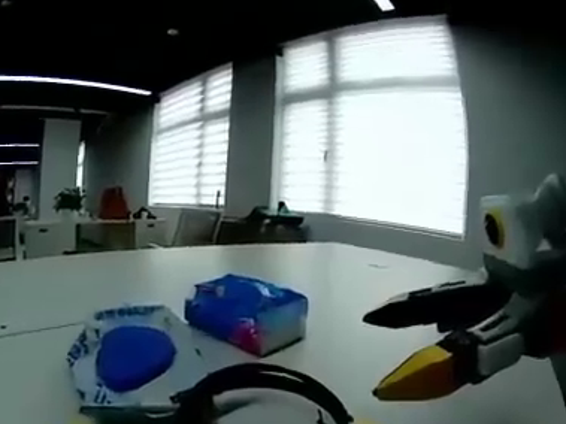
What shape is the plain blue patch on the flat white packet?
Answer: roughly round
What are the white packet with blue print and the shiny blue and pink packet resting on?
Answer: a white table
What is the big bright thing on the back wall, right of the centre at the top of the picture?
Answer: It is a window covered with blinds.
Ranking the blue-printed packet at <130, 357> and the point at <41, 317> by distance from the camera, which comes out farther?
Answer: the point at <41, 317>
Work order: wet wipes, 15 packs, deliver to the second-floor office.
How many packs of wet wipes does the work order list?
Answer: 15 packs
